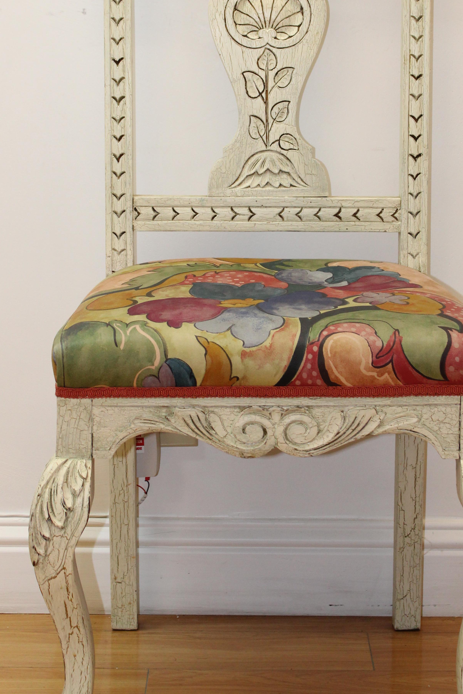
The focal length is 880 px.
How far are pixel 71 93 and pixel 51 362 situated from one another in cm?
45

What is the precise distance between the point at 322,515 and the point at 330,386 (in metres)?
0.61

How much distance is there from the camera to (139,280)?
114cm

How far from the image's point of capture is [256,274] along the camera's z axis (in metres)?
1.16

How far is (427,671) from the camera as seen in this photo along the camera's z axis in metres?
1.34

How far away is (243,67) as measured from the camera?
130 centimetres

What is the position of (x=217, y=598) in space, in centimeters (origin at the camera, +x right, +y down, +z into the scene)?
(-2, 43, 153)

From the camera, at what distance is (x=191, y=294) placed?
3.45ft

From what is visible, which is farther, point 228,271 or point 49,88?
point 49,88

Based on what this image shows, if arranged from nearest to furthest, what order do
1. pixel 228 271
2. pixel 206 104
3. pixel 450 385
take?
pixel 450 385 < pixel 228 271 < pixel 206 104

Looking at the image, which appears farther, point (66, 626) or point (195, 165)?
point (195, 165)

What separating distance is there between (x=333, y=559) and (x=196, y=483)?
10.5 inches

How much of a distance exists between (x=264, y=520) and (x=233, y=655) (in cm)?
23

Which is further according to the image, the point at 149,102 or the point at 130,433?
the point at 149,102

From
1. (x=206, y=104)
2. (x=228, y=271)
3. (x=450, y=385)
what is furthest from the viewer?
(x=206, y=104)

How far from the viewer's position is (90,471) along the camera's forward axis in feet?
3.37

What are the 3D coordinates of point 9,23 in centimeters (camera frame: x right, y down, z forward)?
(-36, -53, 142)

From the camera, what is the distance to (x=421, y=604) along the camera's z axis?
1480mm

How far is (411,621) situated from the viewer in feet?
4.81

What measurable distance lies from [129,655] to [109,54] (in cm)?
92

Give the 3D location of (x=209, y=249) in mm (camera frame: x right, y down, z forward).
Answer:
(-37, -166, 1483)

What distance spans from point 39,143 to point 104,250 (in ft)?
0.68

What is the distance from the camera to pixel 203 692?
4.26 ft
